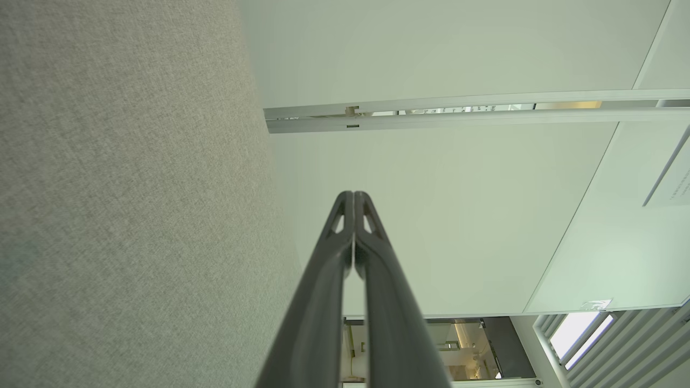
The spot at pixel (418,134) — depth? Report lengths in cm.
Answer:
75.0 cm
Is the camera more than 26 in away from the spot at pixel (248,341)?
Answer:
no
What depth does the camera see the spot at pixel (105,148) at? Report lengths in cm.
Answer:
14.4 cm
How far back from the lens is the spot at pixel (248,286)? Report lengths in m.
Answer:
0.304 m
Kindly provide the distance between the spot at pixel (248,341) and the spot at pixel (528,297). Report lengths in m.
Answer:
1.275 m
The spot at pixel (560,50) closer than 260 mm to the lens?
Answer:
no
